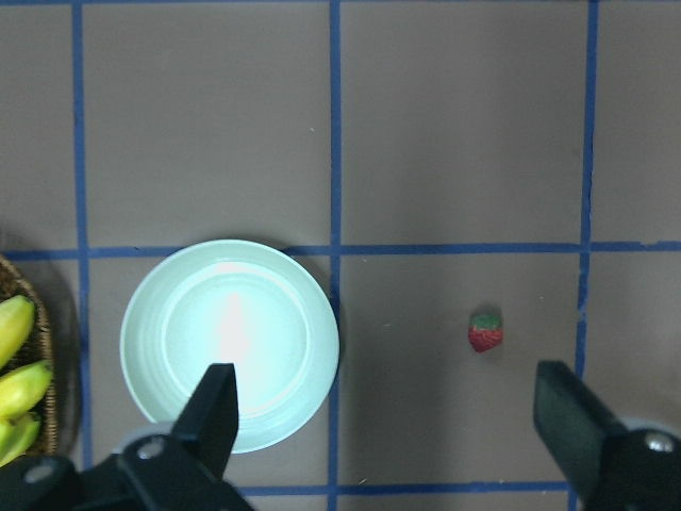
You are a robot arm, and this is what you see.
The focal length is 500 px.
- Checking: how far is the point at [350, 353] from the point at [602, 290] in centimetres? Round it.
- It's about 25 centimetres.
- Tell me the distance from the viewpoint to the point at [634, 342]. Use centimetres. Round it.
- I'd say 48 centimetres.
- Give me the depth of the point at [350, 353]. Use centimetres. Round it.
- It's about 48 centimetres away.
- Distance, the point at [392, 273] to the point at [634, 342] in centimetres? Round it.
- Around 25 centimetres.
